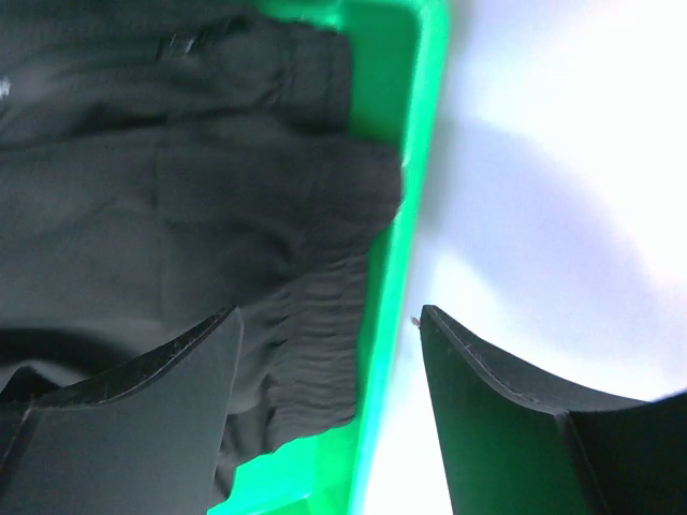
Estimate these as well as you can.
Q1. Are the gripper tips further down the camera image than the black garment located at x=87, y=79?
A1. yes

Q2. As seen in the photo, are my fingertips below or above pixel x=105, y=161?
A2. below

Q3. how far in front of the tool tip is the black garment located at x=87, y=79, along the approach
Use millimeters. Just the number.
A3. 48

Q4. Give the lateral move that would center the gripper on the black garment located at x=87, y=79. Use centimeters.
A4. left 8

